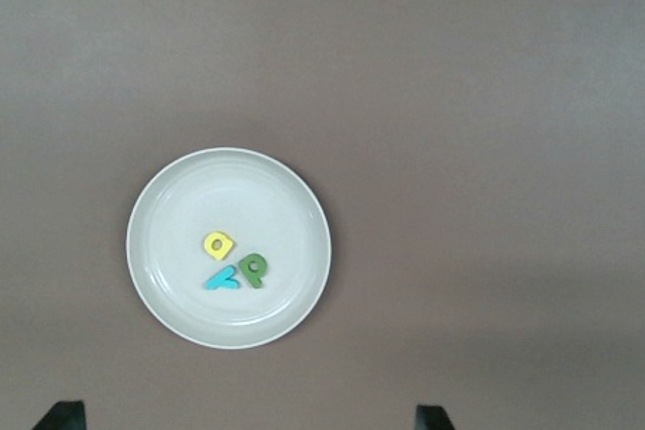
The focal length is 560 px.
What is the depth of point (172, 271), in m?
0.560
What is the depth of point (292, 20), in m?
0.526
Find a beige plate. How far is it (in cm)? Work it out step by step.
Position in the image: (173, 283)
Edge pixels: (126, 248), (331, 248)
Size in pixels = 331 - 126 = 205 px
True size ~ 19.9 cm
Depth = focal length * true size / size in pixels = 560 * 19.9 / 205 = 54.4 cm
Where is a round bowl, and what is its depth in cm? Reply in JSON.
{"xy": [218, 246], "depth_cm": 55.5}
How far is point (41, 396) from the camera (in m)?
0.595
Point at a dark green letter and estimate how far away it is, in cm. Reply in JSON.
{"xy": [253, 269], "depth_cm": 55.6}
